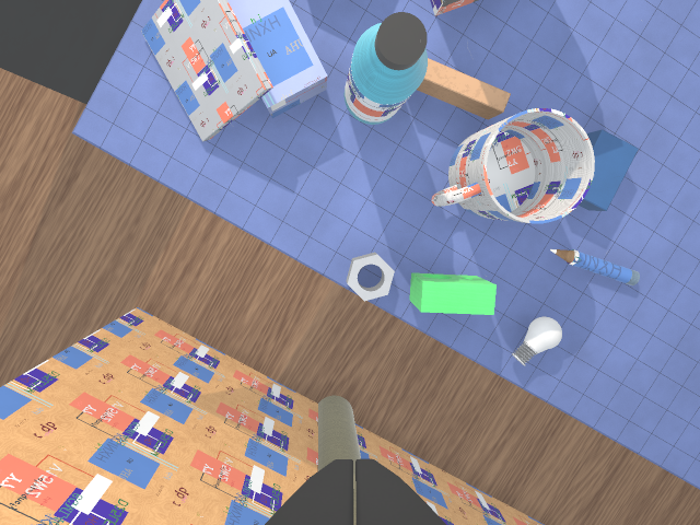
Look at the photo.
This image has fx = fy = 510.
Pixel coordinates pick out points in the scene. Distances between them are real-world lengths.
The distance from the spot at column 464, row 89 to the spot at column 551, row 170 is 10.3 centimetres.
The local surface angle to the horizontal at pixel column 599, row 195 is 0°.
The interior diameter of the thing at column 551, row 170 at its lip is 7.9 centimetres.
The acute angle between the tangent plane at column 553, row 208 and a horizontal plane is 90°.
